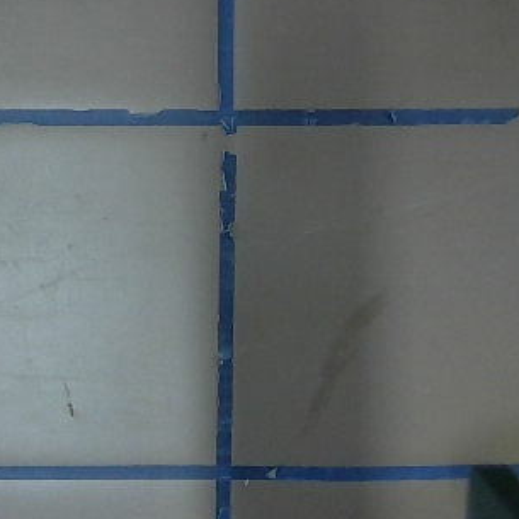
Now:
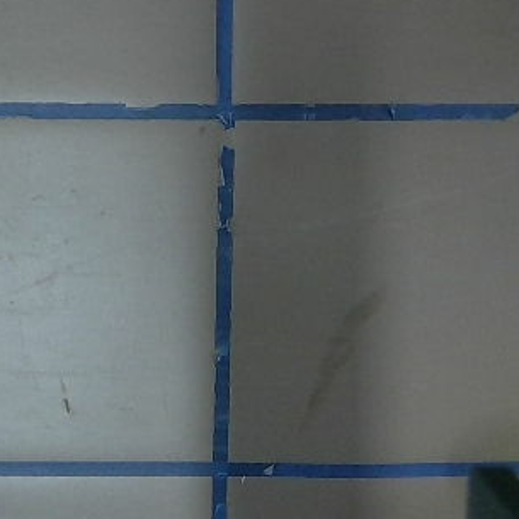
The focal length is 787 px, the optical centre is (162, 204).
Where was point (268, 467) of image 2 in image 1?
[270, 470]
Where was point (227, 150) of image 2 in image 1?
[229, 155]
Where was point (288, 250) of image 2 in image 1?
[290, 255]
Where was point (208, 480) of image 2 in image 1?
[211, 484]
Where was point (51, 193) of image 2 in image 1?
[55, 198]
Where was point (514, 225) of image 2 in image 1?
[515, 229]
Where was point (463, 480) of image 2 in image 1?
[464, 482]
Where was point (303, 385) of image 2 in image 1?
[306, 388]
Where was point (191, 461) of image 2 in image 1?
[194, 465]
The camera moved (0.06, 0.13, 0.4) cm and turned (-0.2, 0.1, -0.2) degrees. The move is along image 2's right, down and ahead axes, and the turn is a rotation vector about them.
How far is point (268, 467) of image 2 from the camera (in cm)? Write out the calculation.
Same point in image 1: (270, 470)
Lens distortion: small
With the camera's turn undone = (270, 470) rotated by (0.2, -0.1, 0.2) degrees = (268, 467)
Shift in x = 268 - 268 = 0 px, too small to triangulate
Estimated depth ≈ 53.1 cm
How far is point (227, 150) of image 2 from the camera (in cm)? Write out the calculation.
Same point in image 1: (229, 155)
Lens distortion: small
With the camera's turn undone = (229, 155) rotated by (0.2, -0.1, 0.2) degrees = (228, 152)
Shift in y = 152 - 150 = 2 px, too small to triangulate
Estimated depth ≈ 49.8 cm
